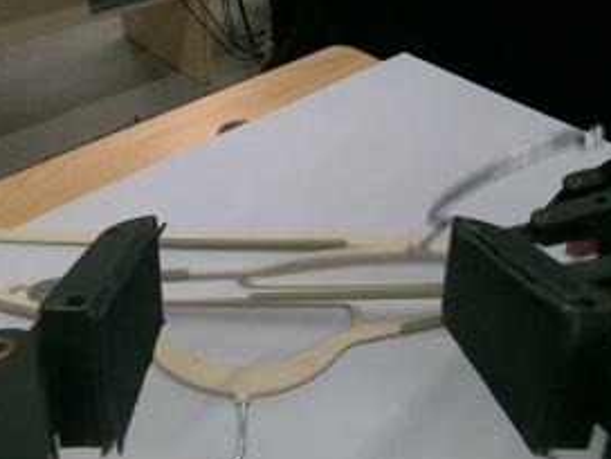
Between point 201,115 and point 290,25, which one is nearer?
point 201,115

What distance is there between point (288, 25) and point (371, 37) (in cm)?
27.7

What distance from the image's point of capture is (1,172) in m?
1.311

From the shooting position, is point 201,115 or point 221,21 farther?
point 221,21

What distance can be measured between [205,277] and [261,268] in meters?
0.041

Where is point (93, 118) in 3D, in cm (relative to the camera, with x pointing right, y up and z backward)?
(-70.1, 36.8, -153.7)

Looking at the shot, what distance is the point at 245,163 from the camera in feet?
1.430

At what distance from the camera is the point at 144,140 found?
0.486 m

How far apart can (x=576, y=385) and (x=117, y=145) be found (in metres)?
0.476

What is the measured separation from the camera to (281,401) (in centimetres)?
28.2

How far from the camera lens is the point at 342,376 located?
0.973ft

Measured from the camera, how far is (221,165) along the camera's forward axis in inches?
16.97

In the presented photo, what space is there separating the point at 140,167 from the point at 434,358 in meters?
0.310

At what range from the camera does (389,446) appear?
270mm

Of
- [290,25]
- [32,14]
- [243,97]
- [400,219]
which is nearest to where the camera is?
[400,219]

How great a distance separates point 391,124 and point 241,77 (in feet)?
4.477

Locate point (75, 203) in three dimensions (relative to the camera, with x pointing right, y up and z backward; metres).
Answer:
(-0.189, 0.021, -0.381)

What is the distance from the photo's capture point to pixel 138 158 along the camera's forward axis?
46.3 cm

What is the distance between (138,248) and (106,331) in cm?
2.0

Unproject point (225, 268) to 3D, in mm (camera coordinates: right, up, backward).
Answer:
(-58, -28, -348)

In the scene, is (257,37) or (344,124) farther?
(257,37)

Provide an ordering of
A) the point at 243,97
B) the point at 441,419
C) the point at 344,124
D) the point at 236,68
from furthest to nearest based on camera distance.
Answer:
1. the point at 236,68
2. the point at 243,97
3. the point at 344,124
4. the point at 441,419

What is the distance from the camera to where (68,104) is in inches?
62.32
